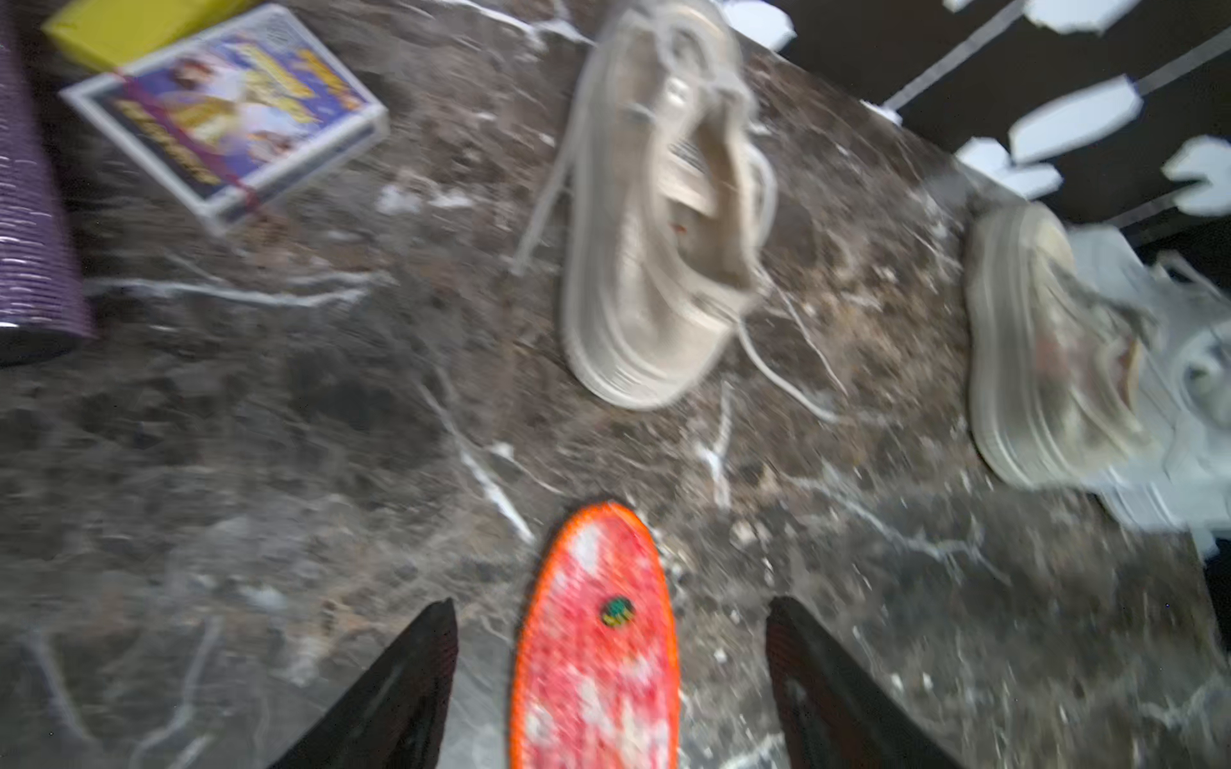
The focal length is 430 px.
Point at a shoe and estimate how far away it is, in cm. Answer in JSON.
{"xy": [1058, 356], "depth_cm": 32.5}
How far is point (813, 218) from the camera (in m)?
0.340
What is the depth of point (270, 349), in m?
0.178
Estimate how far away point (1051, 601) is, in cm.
34.5
